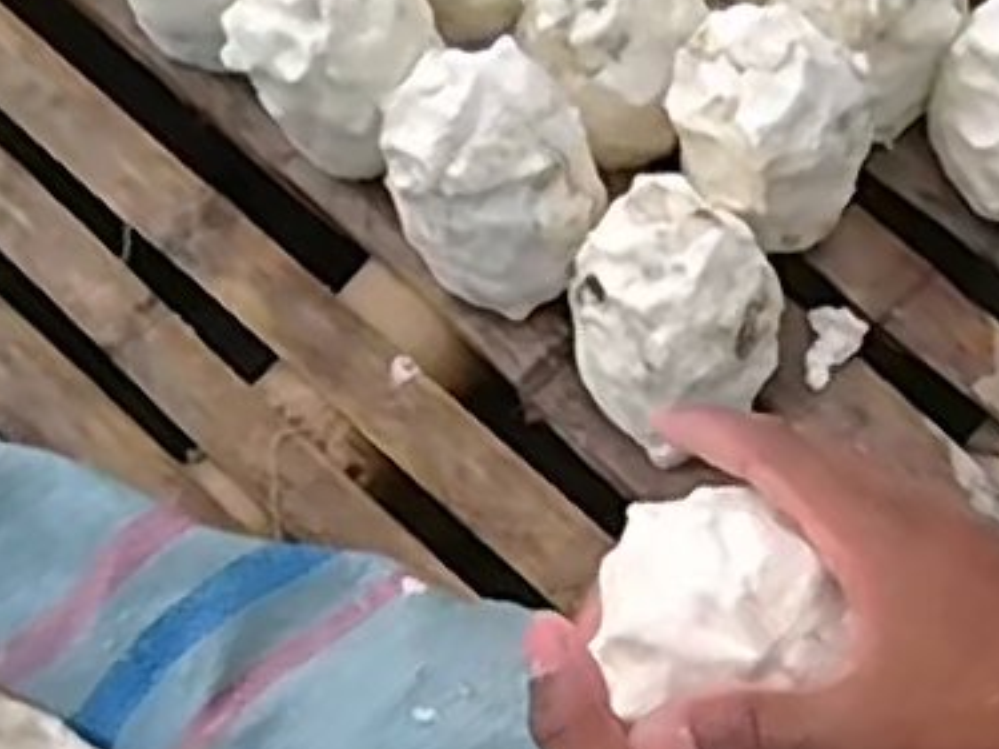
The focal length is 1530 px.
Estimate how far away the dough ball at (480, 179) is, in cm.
65.8
